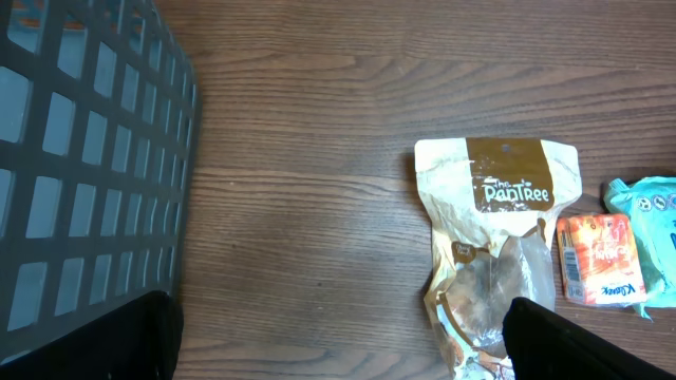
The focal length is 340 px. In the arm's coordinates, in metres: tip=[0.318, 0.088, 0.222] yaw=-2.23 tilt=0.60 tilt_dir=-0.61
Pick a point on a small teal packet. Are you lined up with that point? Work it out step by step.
Small teal packet: pixel (644, 200)
Going straight down, the gripper lands at: (345, 262)
Offset right in the picture ≈ 0.263 m
Offset up in the picture ≈ 0.058 m
Picture right, in the arm's axes = (cos(yaw), sin(yaw)) = (cos(-2.23), sin(-2.23)) = (-0.612, -0.790)
Picture up, in the arm's axes = (-sin(yaw), cos(yaw)) = (0.790, -0.612)
Move = offset right × picture right + offset up × picture up = 0.263 × (-0.612, -0.790) + 0.058 × (0.790, -0.612) = (-0.115, -0.243) m
Goal = tip + move = (0.318, 0.088) + (-0.115, -0.243) = (0.203, -0.155) m
Length of the move = √((-0.115)² + (-0.243)²) = 0.269 m
Lined up (within 0.02 m)? 0.269 ≥ 0.02, so no
